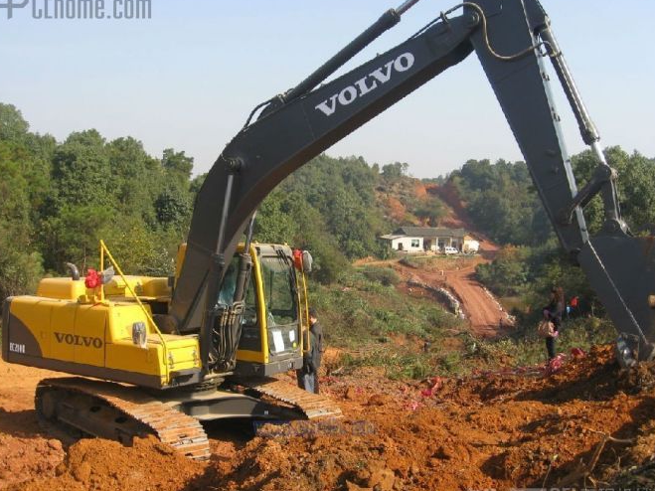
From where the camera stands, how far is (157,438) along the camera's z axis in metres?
7.32

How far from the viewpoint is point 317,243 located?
44937 millimetres

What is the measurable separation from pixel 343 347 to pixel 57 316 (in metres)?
11.1

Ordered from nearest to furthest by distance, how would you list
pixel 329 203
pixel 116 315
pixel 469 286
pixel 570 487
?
pixel 570 487 < pixel 116 315 < pixel 469 286 < pixel 329 203

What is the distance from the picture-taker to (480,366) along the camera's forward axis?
1319cm

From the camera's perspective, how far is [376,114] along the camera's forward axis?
7.43 metres

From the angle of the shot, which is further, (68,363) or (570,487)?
(68,363)

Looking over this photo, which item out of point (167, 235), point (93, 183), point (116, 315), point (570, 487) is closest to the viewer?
point (570, 487)

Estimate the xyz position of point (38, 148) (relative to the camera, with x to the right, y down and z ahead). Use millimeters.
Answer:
(-20906, -7003, 51302)

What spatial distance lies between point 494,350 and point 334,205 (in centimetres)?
5943

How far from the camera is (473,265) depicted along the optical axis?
69.7m

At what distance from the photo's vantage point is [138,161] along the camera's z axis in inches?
1704

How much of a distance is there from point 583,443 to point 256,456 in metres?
2.66

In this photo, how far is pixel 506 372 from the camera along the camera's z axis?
11.8 meters

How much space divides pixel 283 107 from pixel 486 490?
441 cm

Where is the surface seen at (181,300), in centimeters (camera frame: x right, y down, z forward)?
(-175, 66, 852)

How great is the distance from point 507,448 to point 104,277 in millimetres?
5057

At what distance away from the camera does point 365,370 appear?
45.8 ft

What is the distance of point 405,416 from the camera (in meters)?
7.62

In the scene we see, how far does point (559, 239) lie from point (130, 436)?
511cm

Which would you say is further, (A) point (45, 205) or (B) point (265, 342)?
(A) point (45, 205)

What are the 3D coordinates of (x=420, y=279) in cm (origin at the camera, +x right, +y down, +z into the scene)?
(781, 287, 5981)

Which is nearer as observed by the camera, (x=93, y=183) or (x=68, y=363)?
(x=68, y=363)
